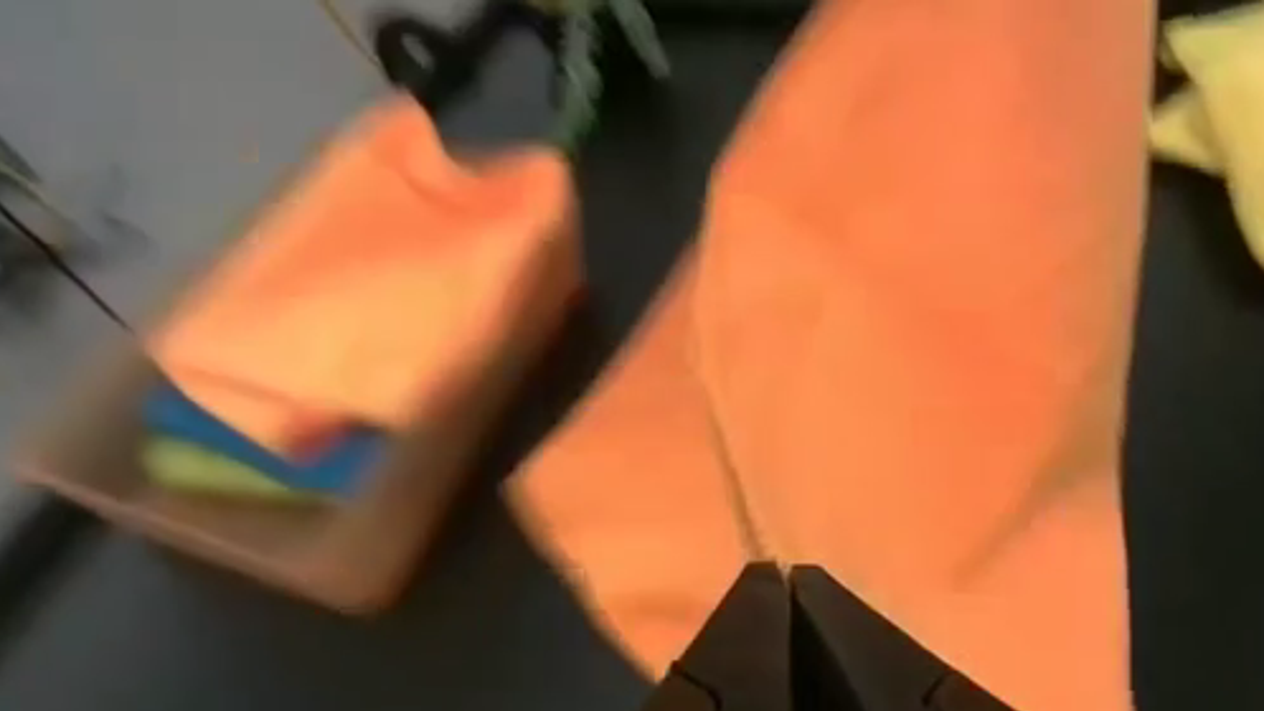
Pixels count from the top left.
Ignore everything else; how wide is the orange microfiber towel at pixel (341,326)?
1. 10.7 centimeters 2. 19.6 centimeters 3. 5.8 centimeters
2
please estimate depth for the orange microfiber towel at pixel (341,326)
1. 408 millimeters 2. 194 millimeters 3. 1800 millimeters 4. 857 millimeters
1
